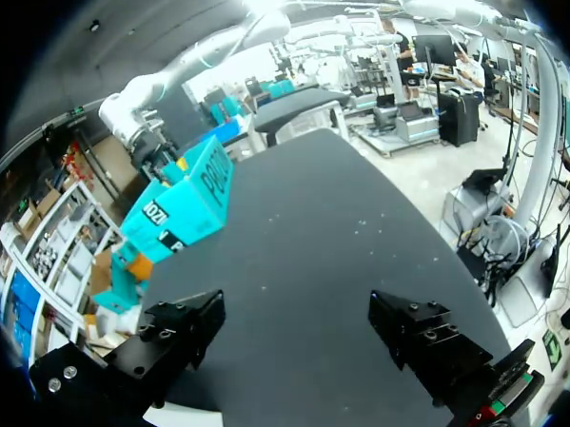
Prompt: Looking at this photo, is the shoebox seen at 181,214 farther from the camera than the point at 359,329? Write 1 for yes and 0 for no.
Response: 1

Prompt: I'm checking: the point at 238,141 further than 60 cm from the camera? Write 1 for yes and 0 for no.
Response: 1

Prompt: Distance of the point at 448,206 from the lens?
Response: 79.8 cm from the camera.

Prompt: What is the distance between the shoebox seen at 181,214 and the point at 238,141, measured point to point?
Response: Estimated: 109.8 cm.

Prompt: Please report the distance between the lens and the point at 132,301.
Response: 122.3 cm, roughly.

